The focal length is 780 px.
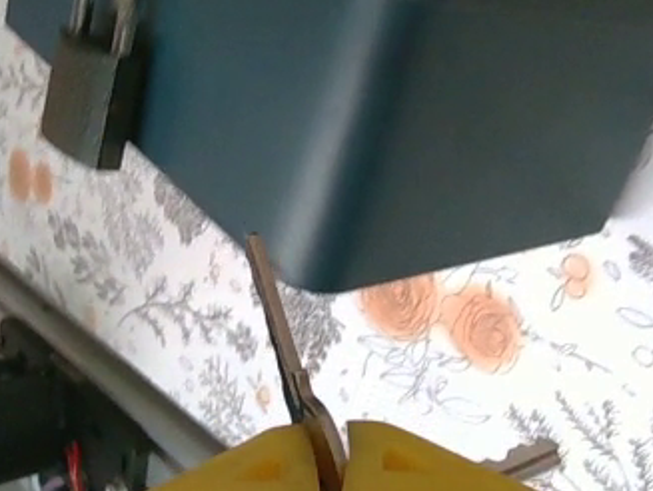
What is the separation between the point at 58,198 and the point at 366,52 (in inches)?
16.52

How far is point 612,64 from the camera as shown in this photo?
0.180 metres

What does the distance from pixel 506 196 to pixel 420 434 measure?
5.65 inches

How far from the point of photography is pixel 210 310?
0.391 m

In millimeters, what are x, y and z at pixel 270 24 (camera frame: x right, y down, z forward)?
(-11, -42, 146)

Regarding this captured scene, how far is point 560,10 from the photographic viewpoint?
0.151m

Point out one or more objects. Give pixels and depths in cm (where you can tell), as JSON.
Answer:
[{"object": "box", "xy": [350, 68], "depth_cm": 13.4}, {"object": "padlock", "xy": [94, 100], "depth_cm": 17.9}, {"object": "key", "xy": [288, 348]}]

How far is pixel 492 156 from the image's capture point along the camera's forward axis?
16.6 cm

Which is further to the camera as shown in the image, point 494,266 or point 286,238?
point 494,266

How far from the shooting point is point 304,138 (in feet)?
0.470

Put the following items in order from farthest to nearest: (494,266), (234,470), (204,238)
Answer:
1. (204,238)
2. (494,266)
3. (234,470)

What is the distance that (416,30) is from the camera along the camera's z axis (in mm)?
130

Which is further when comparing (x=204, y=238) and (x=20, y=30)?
(x=204, y=238)

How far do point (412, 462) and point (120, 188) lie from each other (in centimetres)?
39.1

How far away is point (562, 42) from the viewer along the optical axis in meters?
0.161

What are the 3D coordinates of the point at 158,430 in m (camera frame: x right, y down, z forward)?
(-0.092, 0.100, 0.437)

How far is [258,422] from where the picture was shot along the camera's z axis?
371 mm

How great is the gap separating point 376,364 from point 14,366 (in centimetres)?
33.4
